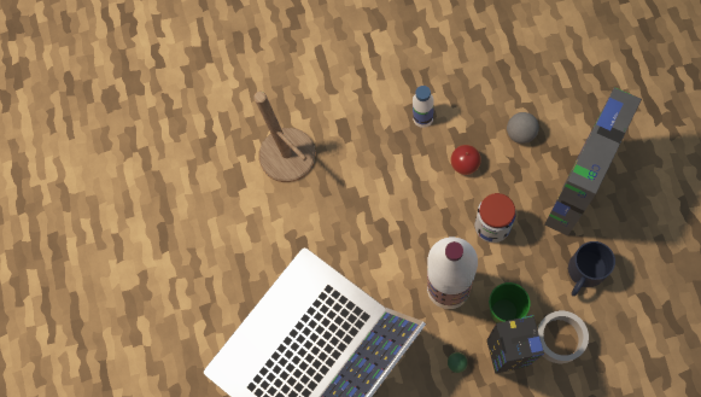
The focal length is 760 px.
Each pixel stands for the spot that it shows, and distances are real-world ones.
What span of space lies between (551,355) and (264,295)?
585 mm

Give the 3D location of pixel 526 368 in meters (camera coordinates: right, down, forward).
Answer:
(0.347, 0.335, 1.484)

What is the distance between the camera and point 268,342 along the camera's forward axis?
1537 mm

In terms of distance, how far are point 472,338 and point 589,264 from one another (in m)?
0.282

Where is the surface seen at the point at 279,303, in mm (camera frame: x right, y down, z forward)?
(-146, 215, 1559)

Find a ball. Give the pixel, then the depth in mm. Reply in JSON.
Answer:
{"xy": [523, 128], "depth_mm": 1574}

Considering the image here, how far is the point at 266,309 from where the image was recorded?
1558 millimetres

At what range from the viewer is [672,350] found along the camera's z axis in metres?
1.468

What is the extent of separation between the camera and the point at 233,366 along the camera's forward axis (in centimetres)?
152.8

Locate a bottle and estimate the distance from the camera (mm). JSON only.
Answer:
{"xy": [422, 106], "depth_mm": 1572}

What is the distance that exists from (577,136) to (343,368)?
0.697 meters

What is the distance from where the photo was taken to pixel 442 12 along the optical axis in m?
1.748

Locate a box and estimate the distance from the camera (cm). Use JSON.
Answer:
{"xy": [514, 344], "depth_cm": 128.8}

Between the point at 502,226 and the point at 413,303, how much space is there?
9.65 inches

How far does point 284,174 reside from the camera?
5.397 ft

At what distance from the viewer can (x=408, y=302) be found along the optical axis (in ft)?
5.075

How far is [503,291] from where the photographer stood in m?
1.476
